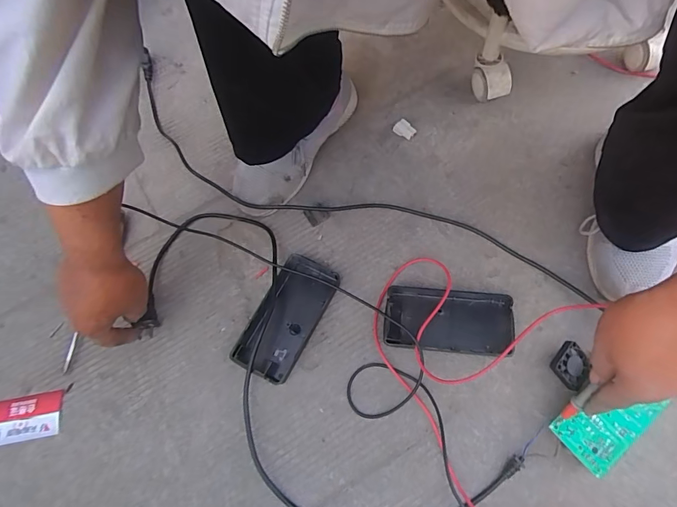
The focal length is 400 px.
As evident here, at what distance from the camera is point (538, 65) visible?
58.3 centimetres

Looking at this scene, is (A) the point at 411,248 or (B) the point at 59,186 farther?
(A) the point at 411,248

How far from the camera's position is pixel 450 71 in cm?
60.3

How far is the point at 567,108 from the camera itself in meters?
0.551

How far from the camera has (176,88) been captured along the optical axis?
65.9 cm

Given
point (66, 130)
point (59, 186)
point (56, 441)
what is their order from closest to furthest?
point (66, 130) < point (59, 186) < point (56, 441)

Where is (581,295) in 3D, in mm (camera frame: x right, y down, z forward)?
(292, 51, 451)

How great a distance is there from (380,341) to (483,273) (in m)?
0.154

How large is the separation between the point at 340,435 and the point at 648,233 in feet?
1.286

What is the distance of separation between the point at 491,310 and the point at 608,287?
0.135m

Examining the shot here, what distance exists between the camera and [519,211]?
50.1 centimetres

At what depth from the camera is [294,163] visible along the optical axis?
20.67 inches

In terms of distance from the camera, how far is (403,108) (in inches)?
22.97

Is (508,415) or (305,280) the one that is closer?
(508,415)

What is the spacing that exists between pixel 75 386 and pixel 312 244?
32.7 centimetres

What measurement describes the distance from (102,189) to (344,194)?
28.9 centimetres

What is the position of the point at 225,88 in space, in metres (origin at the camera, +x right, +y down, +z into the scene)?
(-0.106, -0.157, 0.387)

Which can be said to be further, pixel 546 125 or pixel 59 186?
pixel 546 125

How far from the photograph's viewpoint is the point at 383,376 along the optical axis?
45.3 centimetres

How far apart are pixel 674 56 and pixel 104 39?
0.419 m

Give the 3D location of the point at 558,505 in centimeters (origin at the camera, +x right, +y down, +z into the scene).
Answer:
(22.3, 25.6, 38.4)

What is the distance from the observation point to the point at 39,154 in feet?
0.979

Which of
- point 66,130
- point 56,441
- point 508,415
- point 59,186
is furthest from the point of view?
point 56,441
